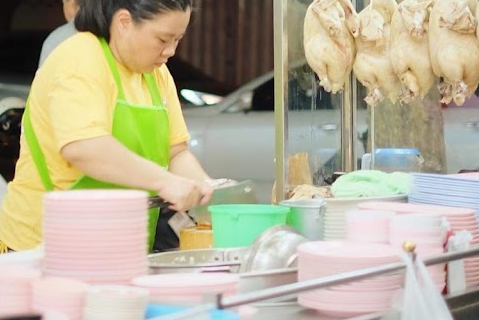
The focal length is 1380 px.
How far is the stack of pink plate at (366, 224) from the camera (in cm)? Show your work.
Edge pixels: (345, 226), (390, 226)
Actual size: about 10.4 cm
Apparent size = 390 - 345 = 45 px
Distance from the camera = focal length * actual size / apparent size = 1380 * 10.4 / 45 = 318.9 cm
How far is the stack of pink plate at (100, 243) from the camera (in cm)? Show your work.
Edge pixels: (42, 237), (147, 237)
Actual size: about 19.9 cm
Apparent size = 147 - 42 = 105 px
Distance from the camera = focal length * actual size / apparent size = 1380 * 19.9 / 105 = 261.5 cm
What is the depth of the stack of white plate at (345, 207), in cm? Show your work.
Edge pixels: (323, 206), (407, 202)
Actual size: about 21.1 cm
Apparent size = sqrt((407 - 323)^2 + (206 - 202)^2) = 84 px
Distance from the camera = focal length * actual size / apparent size = 1380 * 21.1 / 84 = 346.6 cm
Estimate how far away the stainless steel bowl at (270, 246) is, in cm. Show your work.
Edge pixels: (242, 271), (304, 237)
Actual size: about 16.0 cm
Apparent size = sqrt((304 - 242)^2 + (271 - 237)^2) = 71 px
Distance from the camera = focal length * actual size / apparent size = 1380 * 16.0 / 71 = 311.0 cm
